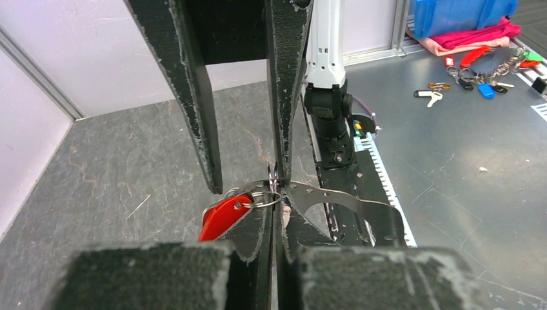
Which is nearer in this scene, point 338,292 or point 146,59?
point 338,292

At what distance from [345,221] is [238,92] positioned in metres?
0.492

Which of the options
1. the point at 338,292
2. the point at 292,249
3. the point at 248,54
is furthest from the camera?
the point at 248,54

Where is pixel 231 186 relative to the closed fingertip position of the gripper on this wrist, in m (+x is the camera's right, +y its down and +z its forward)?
(-0.095, 0.047, 0.440)

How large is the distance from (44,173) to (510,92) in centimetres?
115.4

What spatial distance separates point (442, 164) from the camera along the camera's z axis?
53.2 centimetres

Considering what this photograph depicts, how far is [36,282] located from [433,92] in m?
0.924

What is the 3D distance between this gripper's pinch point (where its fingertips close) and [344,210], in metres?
0.388

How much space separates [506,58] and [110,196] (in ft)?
3.312

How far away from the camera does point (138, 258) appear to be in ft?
0.108

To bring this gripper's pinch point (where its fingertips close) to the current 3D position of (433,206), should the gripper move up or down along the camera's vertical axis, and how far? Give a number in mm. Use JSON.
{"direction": "down", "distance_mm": 69}

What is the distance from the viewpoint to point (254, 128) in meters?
0.694

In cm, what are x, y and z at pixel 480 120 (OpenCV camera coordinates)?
(42.9, -7.5, 58.3)

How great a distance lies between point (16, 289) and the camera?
0.520m

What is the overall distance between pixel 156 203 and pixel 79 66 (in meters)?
0.504

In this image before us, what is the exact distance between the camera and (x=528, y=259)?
0.405 m

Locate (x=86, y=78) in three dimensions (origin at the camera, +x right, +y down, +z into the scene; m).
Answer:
(-0.562, -0.228, 0.812)

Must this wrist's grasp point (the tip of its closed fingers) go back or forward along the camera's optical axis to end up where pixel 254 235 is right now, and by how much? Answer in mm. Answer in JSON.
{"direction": "back", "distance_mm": 66}

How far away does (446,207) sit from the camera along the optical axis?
1.560 feet

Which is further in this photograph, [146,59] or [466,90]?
[146,59]

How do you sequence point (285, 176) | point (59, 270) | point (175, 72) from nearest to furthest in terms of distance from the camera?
point (175, 72) → point (285, 176) → point (59, 270)

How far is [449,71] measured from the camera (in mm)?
700

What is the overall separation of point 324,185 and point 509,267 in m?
0.306

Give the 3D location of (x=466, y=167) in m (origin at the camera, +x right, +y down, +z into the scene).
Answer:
(0.354, 0.022, 0.519)

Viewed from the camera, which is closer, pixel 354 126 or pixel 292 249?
pixel 292 249

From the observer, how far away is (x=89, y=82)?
822 mm

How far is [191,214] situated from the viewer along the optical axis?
561mm
